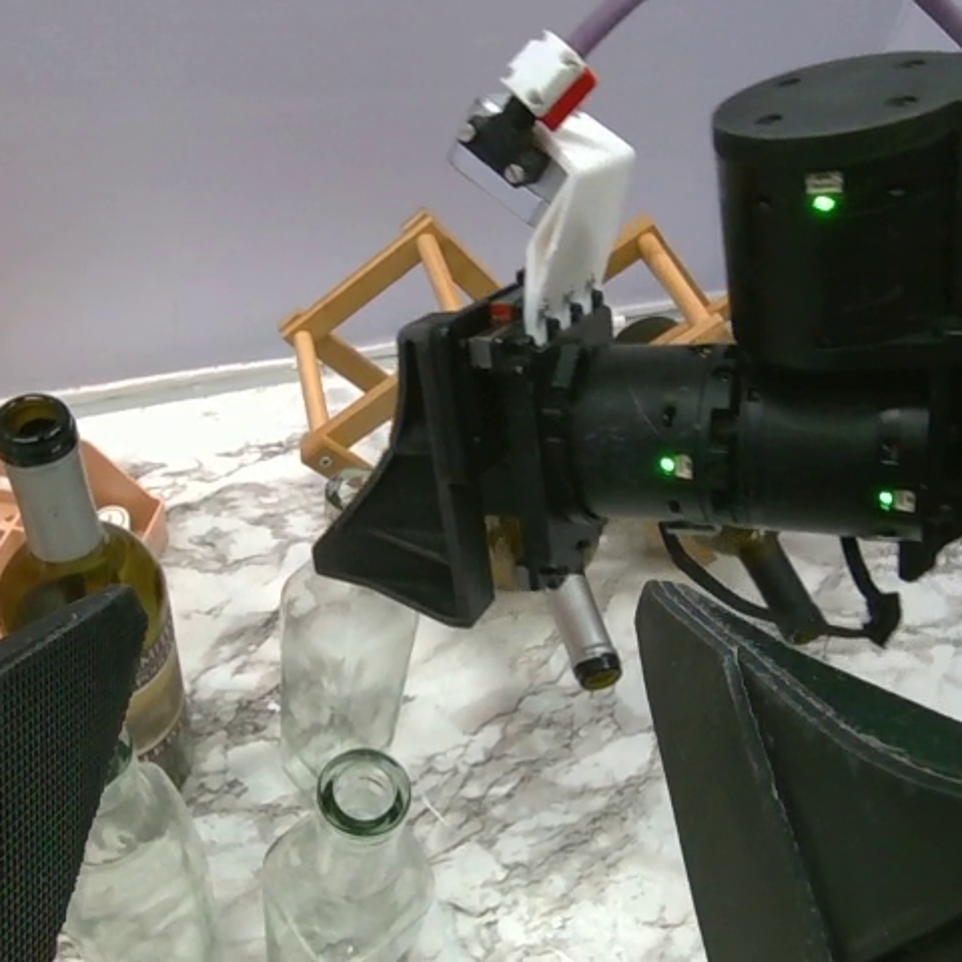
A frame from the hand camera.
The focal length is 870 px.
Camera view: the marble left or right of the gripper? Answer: Right
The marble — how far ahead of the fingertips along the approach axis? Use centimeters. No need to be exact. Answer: 15 cm
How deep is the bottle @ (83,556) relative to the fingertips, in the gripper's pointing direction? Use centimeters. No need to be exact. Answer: 13 cm
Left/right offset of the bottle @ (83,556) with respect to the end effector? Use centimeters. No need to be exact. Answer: 13 cm to the left
